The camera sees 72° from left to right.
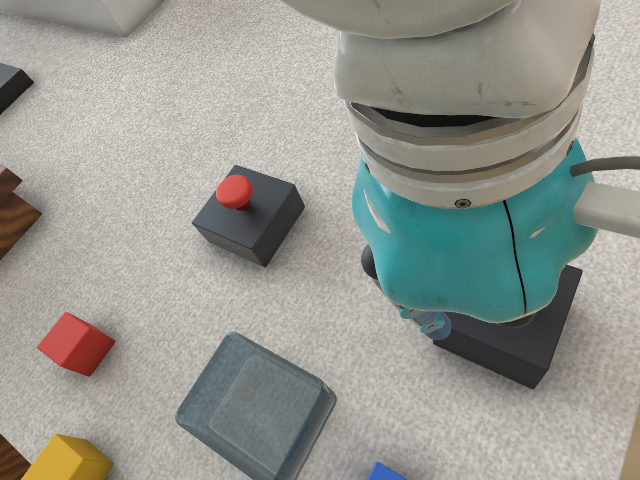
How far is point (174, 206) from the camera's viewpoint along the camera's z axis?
64.6 cm

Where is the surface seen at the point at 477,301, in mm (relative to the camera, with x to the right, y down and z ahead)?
(48, 19, 134)

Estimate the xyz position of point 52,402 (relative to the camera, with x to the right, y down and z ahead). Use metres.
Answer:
(-0.321, 0.195, 0.529)

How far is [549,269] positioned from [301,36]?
2.478 ft

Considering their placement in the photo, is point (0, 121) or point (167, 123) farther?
point (0, 121)

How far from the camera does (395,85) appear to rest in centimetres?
8.5

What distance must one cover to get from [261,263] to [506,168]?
45.7 centimetres

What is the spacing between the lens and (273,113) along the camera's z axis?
0.70 metres

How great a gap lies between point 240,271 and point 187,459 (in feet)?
0.71

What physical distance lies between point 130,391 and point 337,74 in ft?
1.71

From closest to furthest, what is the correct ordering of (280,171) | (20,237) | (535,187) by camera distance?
(535,187), (280,171), (20,237)

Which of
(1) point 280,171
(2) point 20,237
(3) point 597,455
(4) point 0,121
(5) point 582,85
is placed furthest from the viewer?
(4) point 0,121

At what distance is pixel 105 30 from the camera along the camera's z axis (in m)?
0.95

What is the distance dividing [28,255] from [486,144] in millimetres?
747

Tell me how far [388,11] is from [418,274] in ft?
0.28

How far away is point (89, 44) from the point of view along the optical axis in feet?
3.13

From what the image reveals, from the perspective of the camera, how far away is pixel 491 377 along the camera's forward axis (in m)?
0.43

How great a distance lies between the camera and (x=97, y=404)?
51.4cm

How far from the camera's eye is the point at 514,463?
1.270ft

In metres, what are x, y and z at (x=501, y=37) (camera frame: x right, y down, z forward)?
(0.029, -0.032, 0.069)

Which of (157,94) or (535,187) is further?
(157,94)

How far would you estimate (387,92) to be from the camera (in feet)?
0.29

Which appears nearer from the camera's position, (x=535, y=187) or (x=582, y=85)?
(x=582, y=85)
